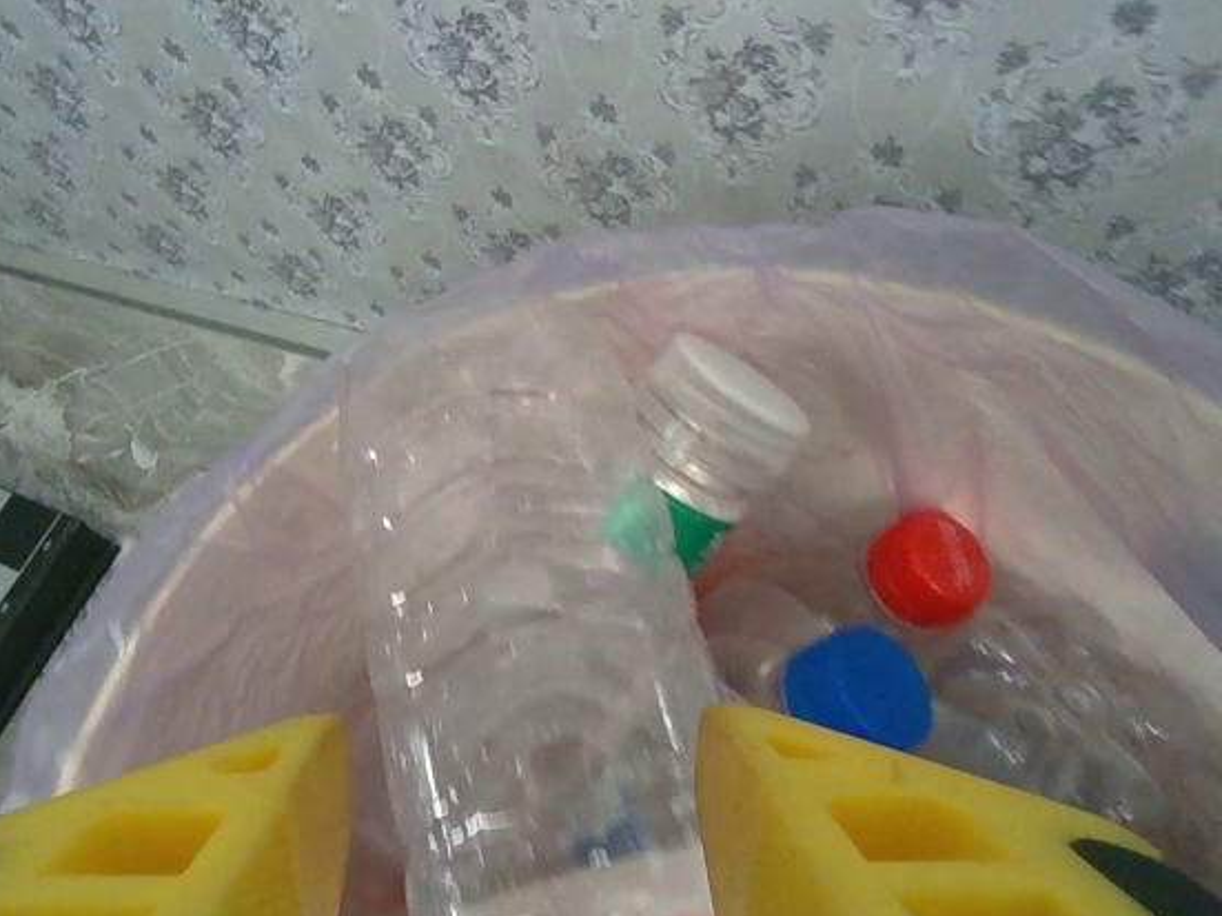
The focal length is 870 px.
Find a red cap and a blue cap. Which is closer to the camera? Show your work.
Red cap: pixel (928, 568), depth ≈ 23.3 cm
Blue cap: pixel (854, 684), depth ≈ 20.6 cm
Depths: 20.6 < 23.3
Closer: blue cap
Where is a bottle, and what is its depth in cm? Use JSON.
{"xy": [544, 677], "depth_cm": 16.0}
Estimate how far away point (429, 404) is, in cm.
20.0
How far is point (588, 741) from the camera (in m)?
0.154
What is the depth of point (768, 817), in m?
0.070
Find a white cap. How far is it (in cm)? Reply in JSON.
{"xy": [737, 424], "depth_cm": 20.7}
